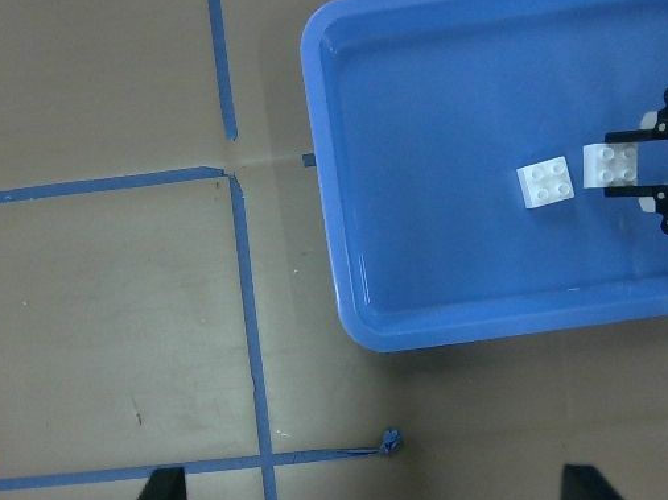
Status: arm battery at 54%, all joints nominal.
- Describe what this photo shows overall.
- A shallow plastic bin sits on a brownish surface marked with strips of tape. Inside it are two pale toy building bricks, and one of them is between the dark jaws of a gripper reaching in from the right.
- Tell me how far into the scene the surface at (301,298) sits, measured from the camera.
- Its depth is about 496 millimeters.
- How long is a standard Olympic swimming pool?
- An Olympic swimming pool is 50 metres long.
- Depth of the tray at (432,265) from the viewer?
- Looks like 490 millimeters.
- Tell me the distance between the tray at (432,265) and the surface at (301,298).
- They're about 108 millimeters apart.
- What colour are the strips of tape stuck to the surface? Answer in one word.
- Blue
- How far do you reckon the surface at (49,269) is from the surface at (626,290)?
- About 461 millimeters.
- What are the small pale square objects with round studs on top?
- Toy building bricks
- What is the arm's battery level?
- 54%
